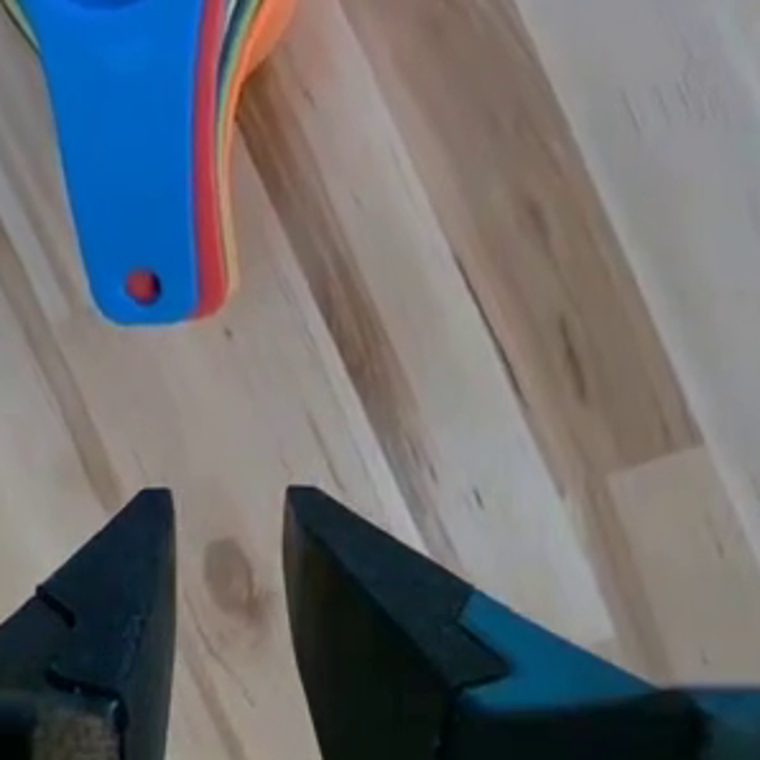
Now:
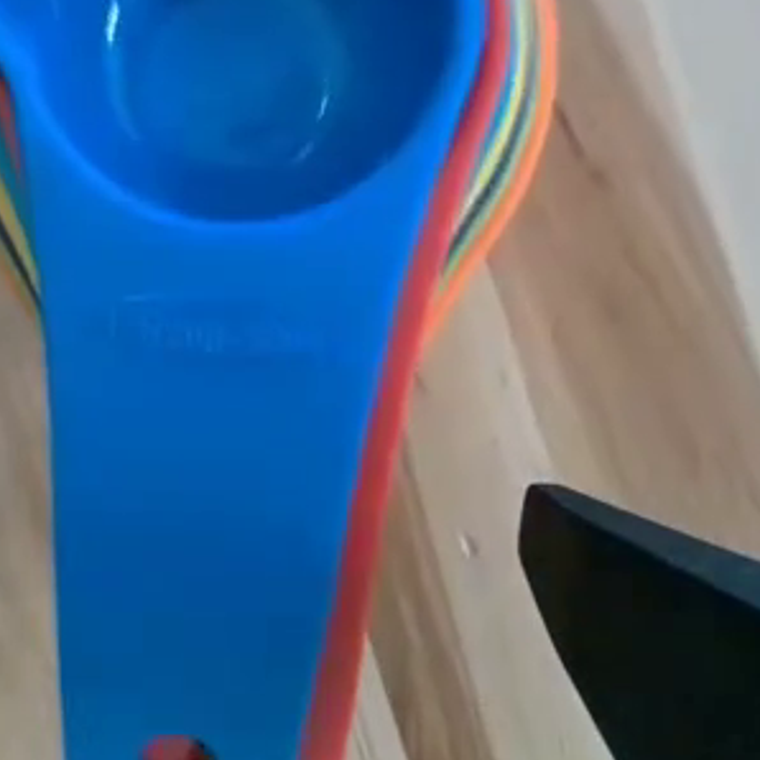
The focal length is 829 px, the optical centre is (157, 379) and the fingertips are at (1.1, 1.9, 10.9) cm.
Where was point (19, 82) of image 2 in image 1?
out of view
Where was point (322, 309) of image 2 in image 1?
[163, 41]
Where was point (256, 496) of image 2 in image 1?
[148, 137]
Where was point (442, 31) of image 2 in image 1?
out of view
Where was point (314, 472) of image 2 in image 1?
[172, 120]
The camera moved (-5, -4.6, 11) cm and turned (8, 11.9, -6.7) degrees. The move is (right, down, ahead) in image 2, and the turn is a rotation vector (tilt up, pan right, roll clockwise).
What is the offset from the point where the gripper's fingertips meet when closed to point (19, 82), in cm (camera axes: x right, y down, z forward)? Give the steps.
In image 1: out of view, so can't triangulate
Estimated depth ≈ 9.5 cm
Right of the camera = (x - centre x) × depth / focal length = (19 - 157) × 9.5 / 829 = -1.6 cm
Down from the camera = (y - centre y) × depth / focal length = (82 - 379) × 9.5 / 829 = -3.4 cm
From the fingertips = (right, down, depth) - fingertips = (-1.6, -3.4, 9.5) - (1.1, 1.9, 10.9) = (-2.7, -5.3, -1.4) cm
Would the fingertips close on that exact spot? no
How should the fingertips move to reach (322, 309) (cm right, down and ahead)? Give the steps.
In image 1: (163, 41)
Lens distortion: small
Without the rotation = (163, 41) rotated by (-8, -11.9, 6.7) degrees = (24, 159)
Parallax in x = 24 - 322 = -298 px
Pixels from centre = 24 - 157 = -133 px
Depth = (focal length × move right - pixels from centre × move ahead) / parallax = (829 × (-5) - (-133) × 11) / (-298) = (-4145 - (-1463)) / (-298) = -2682 / (-298) = 9.0 cm
Right of the camera = (x - centre x) × depth / focal length = (322 - 157) × 9.0 / 829 = 1.8 cm
Down from the camera = (y - centre y) × depth / focal length = (309 - 379) × 9.0 / 829 = -0.8 cm
From the fingertips = (right, down, depth) - fingertips = (1.8, -0.8, 9.0) - (1.1, 1.9, 10.9) = (0.7, -2.7, -1.9) cm
Would the fingertips close on that exact spot? no
